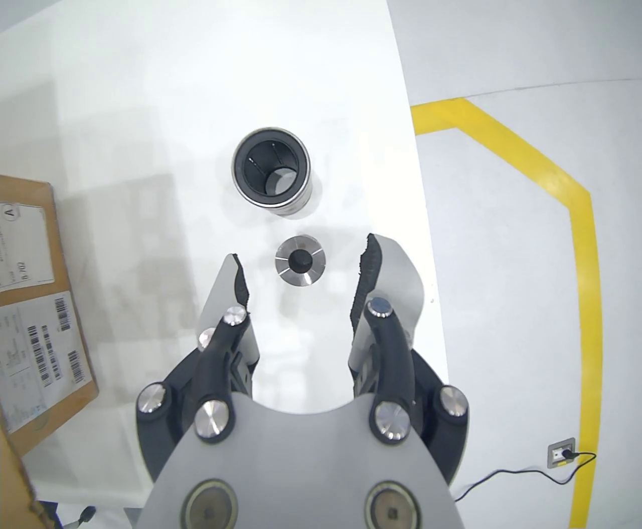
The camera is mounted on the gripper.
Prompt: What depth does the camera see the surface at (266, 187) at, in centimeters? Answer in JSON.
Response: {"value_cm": 22.2}

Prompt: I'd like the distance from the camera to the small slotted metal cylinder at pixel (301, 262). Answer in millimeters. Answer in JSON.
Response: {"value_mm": 181}

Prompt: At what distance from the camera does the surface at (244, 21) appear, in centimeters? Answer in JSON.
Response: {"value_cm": 20.4}

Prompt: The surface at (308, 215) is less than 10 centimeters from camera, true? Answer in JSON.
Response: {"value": false}

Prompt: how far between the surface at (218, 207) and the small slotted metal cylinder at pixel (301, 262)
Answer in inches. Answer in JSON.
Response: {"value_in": 4.1}

